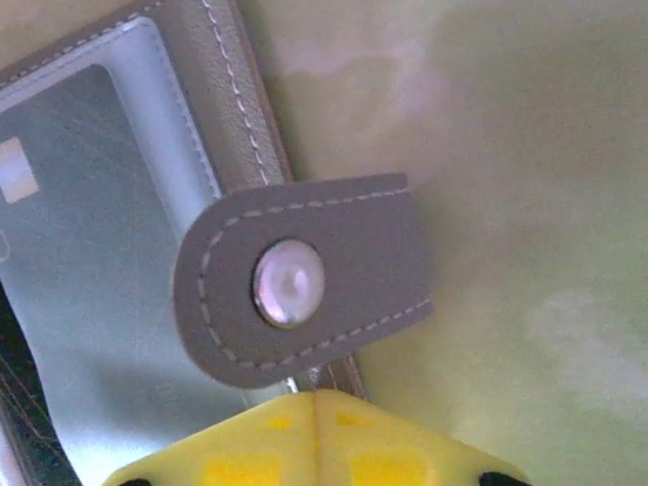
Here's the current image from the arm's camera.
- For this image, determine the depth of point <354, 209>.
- Approximately 0.073 m
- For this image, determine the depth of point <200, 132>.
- Approximately 0.087 m
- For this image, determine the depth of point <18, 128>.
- Approximately 0.096 m
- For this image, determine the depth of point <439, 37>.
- Approximately 0.078 m
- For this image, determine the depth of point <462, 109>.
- Approximately 0.079 m
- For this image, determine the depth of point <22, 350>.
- Approximately 0.107 m
